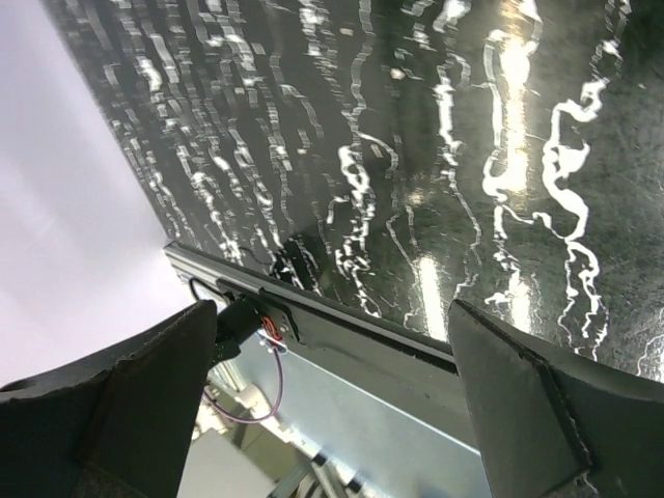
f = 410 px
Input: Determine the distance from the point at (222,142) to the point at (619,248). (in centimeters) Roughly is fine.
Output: approx. 40 cm
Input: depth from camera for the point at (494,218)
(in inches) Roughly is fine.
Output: approx. 11 in
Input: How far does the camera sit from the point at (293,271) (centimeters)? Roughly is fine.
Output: approx. 53 cm
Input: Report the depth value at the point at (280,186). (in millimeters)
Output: approx. 445 mm
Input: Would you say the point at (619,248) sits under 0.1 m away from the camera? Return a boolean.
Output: false
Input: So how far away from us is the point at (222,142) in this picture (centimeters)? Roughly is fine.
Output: approx. 47 cm
